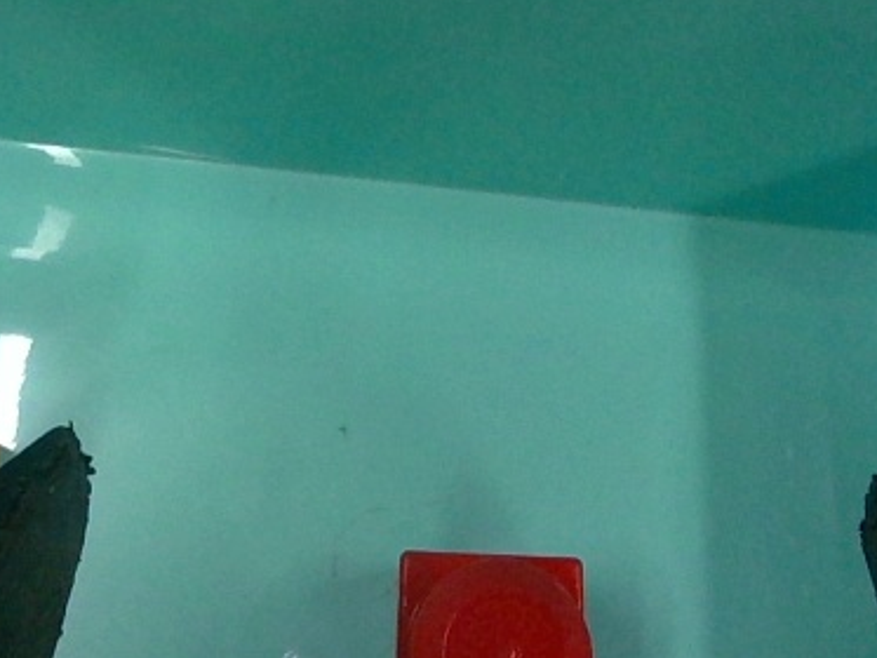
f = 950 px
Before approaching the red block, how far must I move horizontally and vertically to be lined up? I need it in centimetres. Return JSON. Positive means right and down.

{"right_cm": 0.6, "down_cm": 4.7}

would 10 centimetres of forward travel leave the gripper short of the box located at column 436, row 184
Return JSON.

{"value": true}

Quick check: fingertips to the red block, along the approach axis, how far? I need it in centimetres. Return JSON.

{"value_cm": 1.5}

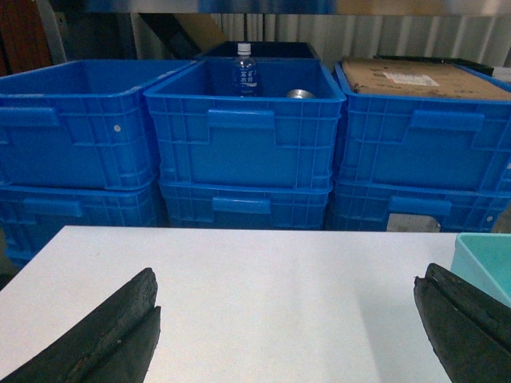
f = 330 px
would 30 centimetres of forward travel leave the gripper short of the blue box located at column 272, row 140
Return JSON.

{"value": true}

